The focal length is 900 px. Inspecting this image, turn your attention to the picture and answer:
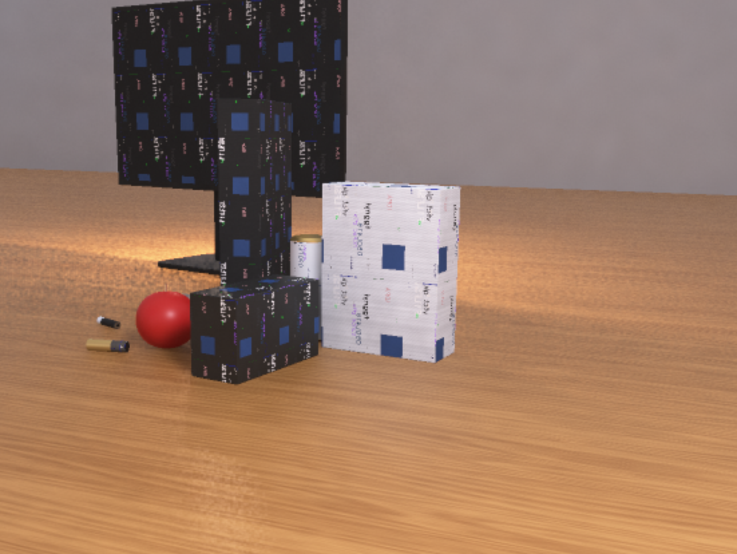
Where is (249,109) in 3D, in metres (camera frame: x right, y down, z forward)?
(-0.146, -0.206, 1.111)

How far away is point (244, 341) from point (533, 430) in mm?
321

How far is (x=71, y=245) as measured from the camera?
2052 mm

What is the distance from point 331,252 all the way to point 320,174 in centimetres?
53.7

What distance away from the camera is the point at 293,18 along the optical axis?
5.242ft

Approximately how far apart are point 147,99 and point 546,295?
88.9 centimetres

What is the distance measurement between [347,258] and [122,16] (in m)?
1.01

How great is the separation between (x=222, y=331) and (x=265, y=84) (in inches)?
32.01

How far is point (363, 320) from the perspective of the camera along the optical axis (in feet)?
3.57

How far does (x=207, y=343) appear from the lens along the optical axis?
959 millimetres

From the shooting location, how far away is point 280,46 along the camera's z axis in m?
1.62

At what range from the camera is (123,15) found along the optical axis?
1.82 m

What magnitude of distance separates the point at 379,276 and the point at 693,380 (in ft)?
1.23

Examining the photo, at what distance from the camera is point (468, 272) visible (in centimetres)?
175.3

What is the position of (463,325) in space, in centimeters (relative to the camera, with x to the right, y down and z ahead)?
(13.4, 6.9, 126.2)

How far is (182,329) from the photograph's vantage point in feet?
3.53

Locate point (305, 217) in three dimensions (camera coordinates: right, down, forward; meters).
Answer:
(-0.197, -0.186, 2.815)

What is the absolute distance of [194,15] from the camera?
1.72 m
